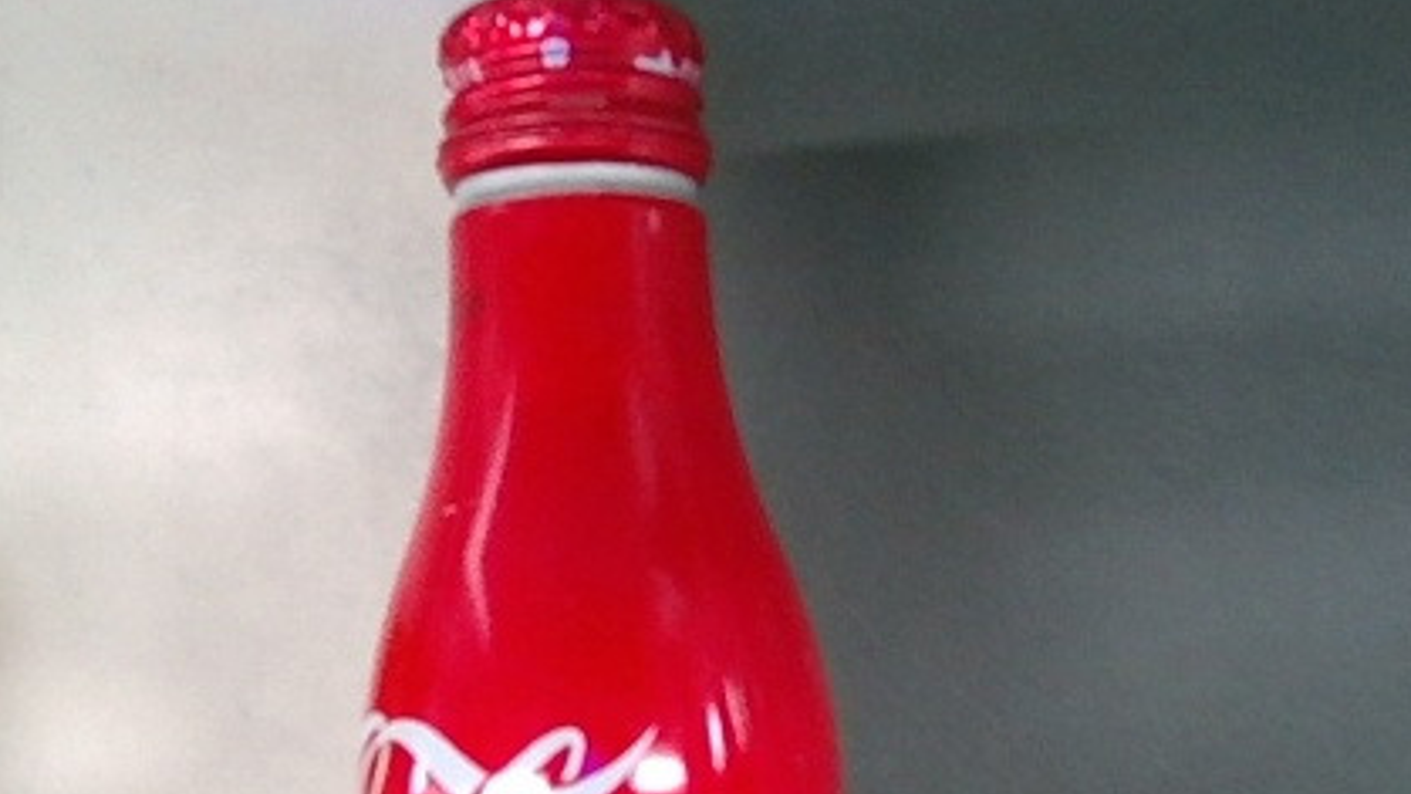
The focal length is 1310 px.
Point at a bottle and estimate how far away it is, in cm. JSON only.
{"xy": [599, 731], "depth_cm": 11.6}
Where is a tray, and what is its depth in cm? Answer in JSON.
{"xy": [21, 207], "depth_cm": 21.1}
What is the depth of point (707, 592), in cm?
12.2
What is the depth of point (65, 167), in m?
0.210
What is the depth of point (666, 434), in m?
0.123
